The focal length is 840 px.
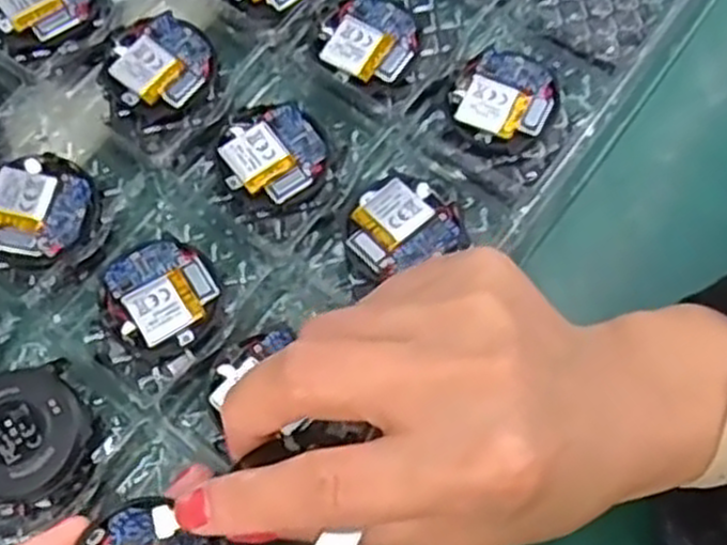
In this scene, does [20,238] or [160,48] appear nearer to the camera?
[20,238]

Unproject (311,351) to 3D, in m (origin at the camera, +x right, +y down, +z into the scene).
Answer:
(-0.012, 0.019, 0.198)

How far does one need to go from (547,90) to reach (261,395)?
0.184 m

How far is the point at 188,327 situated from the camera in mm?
294

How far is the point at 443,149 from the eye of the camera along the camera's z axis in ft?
1.068

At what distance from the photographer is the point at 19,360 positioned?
0.964 feet

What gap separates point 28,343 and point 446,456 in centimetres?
17.8

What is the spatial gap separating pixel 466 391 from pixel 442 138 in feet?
0.518

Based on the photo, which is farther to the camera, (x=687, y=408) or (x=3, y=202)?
(x=3, y=202)

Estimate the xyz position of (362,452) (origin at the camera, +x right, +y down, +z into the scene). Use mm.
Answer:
(0, 42, 192)

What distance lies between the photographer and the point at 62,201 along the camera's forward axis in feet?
1.017

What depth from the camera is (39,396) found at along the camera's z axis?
0.276 m

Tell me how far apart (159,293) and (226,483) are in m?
0.112

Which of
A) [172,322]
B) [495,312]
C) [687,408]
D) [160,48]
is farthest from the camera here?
[160,48]

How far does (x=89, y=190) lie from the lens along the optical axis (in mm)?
312

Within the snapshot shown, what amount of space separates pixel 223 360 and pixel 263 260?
0.142 feet

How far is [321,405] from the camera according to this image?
0.195 metres

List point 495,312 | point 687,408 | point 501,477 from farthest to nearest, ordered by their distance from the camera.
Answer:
point 687,408 → point 495,312 → point 501,477

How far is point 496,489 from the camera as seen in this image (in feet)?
0.604

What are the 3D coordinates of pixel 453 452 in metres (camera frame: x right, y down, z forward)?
(0.020, 0.041, 0.186)

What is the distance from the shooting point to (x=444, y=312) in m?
0.205

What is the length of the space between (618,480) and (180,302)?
0.159 m

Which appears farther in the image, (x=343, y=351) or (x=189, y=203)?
(x=189, y=203)
